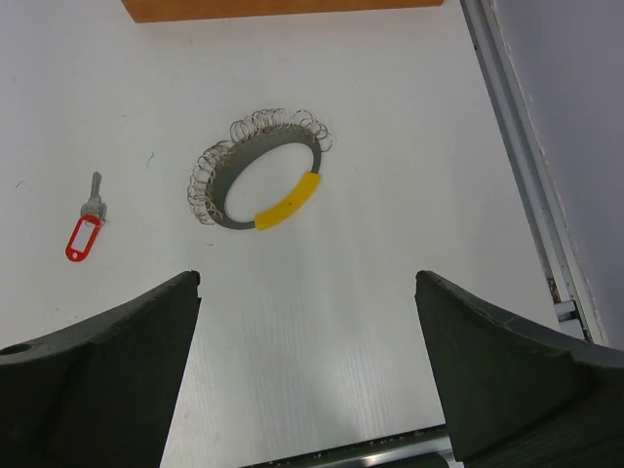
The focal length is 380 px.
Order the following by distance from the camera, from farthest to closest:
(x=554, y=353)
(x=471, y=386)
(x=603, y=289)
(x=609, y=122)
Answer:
(x=603, y=289), (x=609, y=122), (x=471, y=386), (x=554, y=353)

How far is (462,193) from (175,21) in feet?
1.190

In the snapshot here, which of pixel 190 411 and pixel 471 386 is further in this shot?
pixel 190 411

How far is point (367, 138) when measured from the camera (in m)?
0.394

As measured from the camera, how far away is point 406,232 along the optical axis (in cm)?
37.7

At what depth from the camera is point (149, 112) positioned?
39.8 centimetres

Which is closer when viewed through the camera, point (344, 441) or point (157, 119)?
point (344, 441)

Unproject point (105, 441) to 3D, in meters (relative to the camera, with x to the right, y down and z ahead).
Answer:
(-0.045, 0.045, 0.082)

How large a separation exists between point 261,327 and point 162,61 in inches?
11.88

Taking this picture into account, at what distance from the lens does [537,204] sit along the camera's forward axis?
38.5cm

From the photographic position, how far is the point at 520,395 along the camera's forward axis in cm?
7.7

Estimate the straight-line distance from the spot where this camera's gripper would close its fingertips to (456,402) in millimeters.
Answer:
67

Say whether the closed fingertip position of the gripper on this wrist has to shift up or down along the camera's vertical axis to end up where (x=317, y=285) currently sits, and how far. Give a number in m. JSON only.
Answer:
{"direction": "down", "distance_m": 0.031}

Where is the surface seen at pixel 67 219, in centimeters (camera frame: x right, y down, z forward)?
(-24.4, -1.5, 37.8)

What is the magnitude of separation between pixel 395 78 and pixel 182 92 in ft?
0.746

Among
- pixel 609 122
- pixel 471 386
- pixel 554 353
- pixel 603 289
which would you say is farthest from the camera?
pixel 603 289

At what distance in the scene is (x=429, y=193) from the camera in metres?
0.384

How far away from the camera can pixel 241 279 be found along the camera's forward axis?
0.368 meters

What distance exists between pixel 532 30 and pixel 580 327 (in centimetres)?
30.2

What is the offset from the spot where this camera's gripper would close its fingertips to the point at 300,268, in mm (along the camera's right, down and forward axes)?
(-9, 15, 221)

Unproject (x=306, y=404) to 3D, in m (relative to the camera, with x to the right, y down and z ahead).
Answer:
(-0.005, 0.156, 0.349)

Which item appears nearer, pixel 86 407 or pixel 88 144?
pixel 86 407

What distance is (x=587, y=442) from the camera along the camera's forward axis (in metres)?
0.062

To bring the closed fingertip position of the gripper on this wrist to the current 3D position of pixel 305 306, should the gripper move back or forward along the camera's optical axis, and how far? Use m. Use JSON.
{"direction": "forward", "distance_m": 0.215}

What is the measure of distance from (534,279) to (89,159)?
46.5 centimetres

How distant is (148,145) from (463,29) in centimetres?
36.4

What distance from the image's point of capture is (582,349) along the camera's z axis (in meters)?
0.076
